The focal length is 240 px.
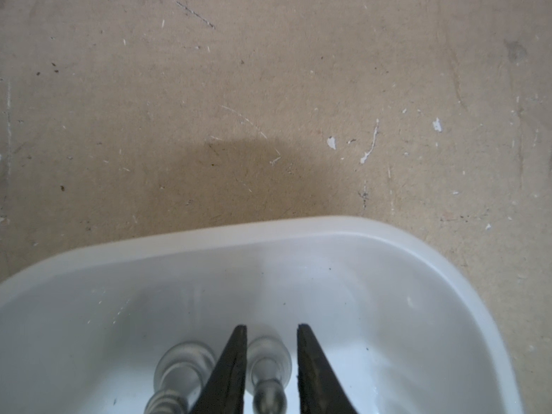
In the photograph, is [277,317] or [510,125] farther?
[510,125]

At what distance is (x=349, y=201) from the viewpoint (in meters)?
0.142

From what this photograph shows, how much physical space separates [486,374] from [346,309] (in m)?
0.063

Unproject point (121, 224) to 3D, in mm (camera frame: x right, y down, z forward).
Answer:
(-85, 9, 131)

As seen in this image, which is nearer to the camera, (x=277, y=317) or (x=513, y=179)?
(x=277, y=317)

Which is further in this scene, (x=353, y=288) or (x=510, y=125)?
(x=510, y=125)

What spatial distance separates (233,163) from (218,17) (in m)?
0.095

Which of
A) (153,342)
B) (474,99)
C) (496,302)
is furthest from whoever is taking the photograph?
(474,99)

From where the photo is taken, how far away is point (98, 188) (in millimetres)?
133

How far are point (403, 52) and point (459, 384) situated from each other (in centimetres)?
17.7

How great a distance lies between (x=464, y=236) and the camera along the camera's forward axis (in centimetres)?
14.4

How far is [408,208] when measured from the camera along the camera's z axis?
144 millimetres

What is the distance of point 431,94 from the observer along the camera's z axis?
0.518 feet

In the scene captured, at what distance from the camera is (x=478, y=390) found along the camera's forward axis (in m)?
0.074

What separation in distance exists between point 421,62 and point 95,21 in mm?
215

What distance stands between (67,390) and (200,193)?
9.7 centimetres

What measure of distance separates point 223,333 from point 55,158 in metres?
0.132

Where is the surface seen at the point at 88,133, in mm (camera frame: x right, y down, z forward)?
(-109, -40, 137)

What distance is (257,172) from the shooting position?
14.1 centimetres

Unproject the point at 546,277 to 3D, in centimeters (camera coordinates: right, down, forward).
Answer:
(16.2, 4.0, 14.4)

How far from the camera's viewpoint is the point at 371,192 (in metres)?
0.144

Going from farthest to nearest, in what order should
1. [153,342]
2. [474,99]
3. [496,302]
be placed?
[474,99], [496,302], [153,342]

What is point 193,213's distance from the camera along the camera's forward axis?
134 millimetres
